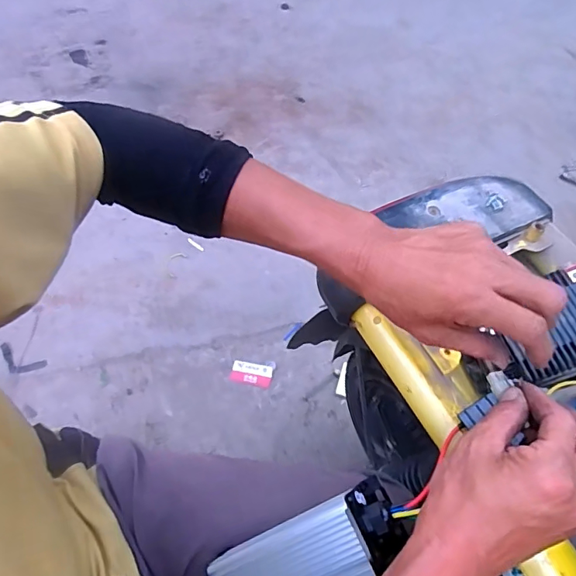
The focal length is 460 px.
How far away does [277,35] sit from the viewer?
1757 mm

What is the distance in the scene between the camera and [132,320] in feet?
3.558

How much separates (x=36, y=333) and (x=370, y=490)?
88.1cm

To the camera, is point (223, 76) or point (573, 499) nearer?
point (573, 499)

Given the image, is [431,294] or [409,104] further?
[409,104]

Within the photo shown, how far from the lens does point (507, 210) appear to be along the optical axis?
0.499m

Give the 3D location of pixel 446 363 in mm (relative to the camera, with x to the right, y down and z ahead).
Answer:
(142, 67, 416)

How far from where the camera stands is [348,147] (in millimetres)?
1416

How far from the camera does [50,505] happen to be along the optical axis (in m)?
0.383

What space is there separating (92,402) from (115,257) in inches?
14.10

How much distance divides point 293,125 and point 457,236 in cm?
117.9

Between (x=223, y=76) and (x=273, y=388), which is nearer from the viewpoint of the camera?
(x=273, y=388)

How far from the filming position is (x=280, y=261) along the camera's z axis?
1150 mm

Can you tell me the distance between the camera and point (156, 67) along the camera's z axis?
1648 mm

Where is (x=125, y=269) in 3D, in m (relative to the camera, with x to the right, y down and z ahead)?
(-0.399, -0.046, 1.139)

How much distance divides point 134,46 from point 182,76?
19.9cm

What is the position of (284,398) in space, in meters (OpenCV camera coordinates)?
(-0.007, 0.236, 0.992)

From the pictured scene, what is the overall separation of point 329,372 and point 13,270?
0.812m

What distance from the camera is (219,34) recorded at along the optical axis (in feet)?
5.317

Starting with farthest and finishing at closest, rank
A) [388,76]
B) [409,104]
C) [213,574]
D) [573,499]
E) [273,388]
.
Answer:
[388,76], [409,104], [273,388], [213,574], [573,499]

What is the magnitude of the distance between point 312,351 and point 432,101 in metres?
0.960

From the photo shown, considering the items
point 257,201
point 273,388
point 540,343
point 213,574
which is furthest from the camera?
point 273,388

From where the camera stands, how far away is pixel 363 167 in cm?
146.3
